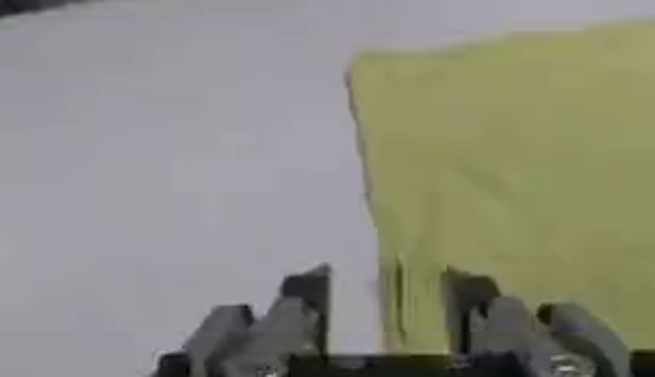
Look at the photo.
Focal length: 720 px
Input: Is pixel (352,68) nearer than 20 centimetres to the camera or not? Yes or no?
Output: no
Input: How far does the tabletop at (42,250) lie from the point of view of this shot (centimeters)? Roughly is fine. Write numbers in words.
Output: thirty-seven centimetres
Input: Could you estimate how far pixel (116,315) is from the camera (centimeters)? Roughly is fine. Write numbers in words.
Output: thirty-two centimetres
Input: If you measured straight from pixel (194,109) to the tabletop at (42,250) with a ruler, what would you get (centimeters)? Roughly is fine. Write numbers in words.
Output: fourteen centimetres
